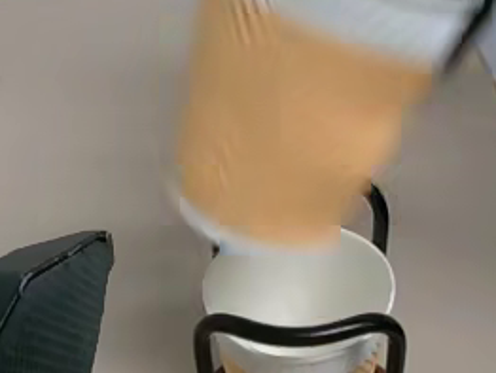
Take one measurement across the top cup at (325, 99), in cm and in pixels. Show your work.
Real size ≈ 6.4 cm
Edge pixels: (198, 27), (396, 139)
Apparent size = sqrt((396 - 198)^2 + (139 - 27)^2) = 227 px
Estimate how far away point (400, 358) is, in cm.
25.2
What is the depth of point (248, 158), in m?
0.213
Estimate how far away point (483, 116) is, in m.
0.525
